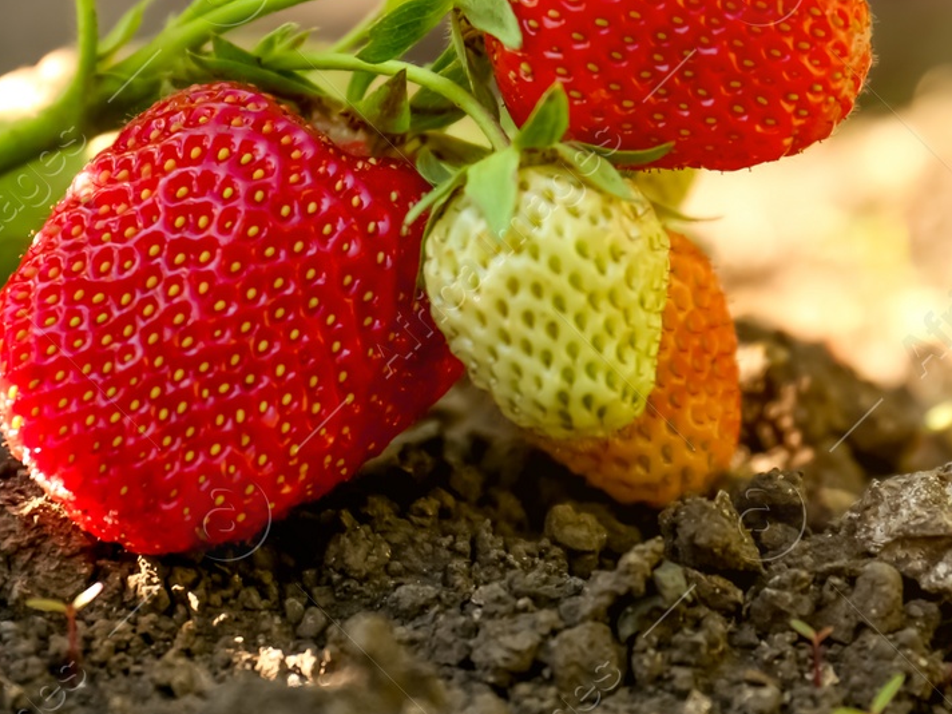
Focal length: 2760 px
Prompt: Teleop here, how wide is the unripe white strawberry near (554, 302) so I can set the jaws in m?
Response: 0.019 meters

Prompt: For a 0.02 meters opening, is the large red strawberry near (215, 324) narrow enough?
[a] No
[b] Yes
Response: [a] No

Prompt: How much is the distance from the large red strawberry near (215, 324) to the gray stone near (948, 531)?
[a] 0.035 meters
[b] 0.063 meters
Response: [b] 0.063 meters

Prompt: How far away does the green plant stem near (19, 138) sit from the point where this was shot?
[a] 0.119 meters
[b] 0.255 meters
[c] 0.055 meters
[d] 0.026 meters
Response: [b] 0.255 meters

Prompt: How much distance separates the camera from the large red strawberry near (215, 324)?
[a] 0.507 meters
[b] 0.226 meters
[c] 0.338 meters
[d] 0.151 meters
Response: [b] 0.226 meters

